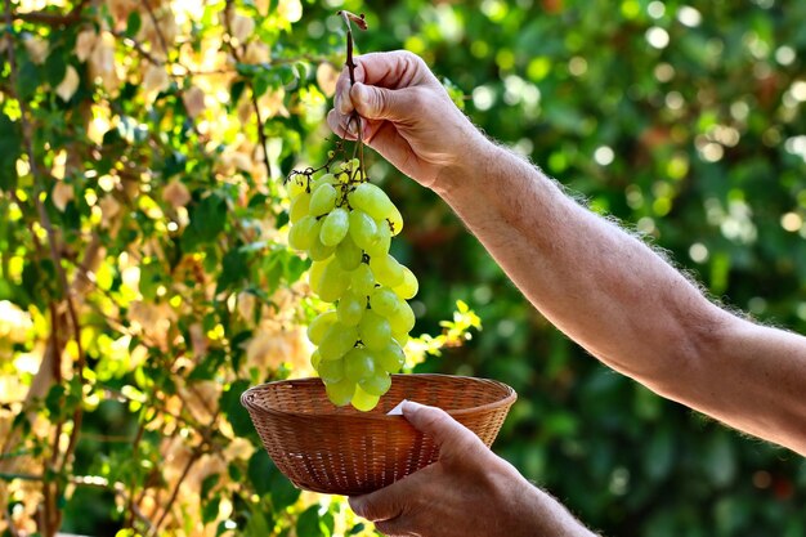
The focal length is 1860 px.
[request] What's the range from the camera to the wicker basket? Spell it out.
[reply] five feet
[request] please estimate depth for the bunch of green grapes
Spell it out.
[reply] five feet
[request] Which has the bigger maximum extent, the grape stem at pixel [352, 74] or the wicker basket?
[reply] the wicker basket
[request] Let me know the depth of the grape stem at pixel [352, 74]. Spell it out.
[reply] five feet
